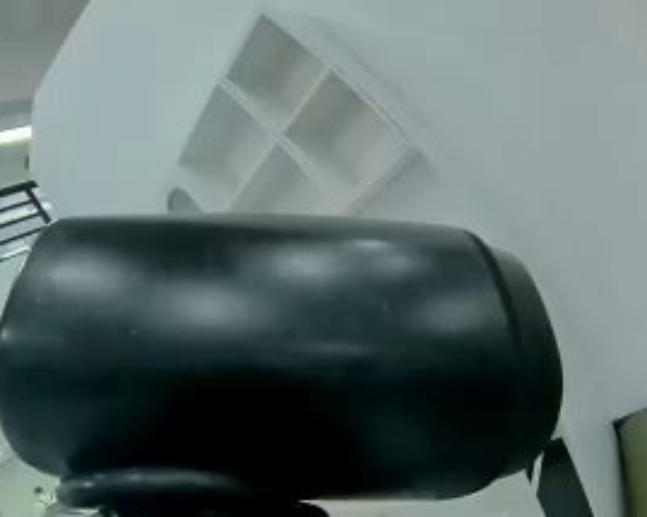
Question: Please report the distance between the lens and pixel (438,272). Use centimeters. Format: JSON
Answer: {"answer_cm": 8.6}

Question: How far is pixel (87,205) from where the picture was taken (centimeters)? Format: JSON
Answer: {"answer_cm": 246.5}

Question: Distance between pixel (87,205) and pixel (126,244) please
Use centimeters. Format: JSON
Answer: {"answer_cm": 299.9}

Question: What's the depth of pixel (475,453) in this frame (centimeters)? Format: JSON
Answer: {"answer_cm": 7.6}

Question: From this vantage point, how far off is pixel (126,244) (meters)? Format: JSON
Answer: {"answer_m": 0.075}

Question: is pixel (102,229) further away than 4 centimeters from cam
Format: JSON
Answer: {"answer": true}

